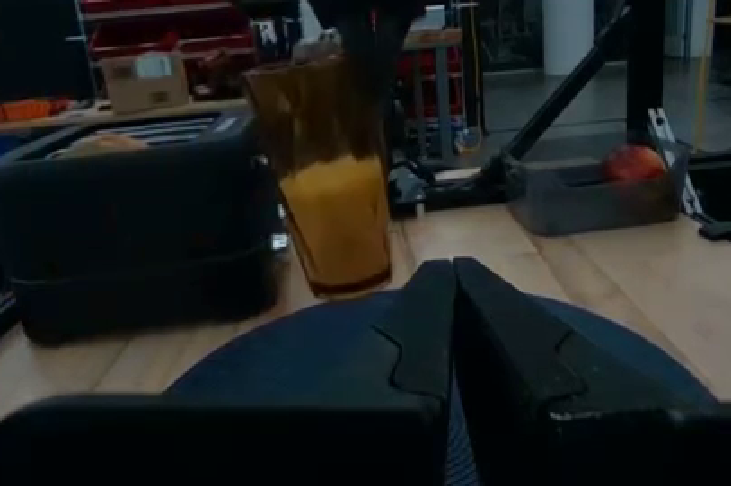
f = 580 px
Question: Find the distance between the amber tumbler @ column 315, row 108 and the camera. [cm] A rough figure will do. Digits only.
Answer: 36

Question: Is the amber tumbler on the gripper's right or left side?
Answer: left

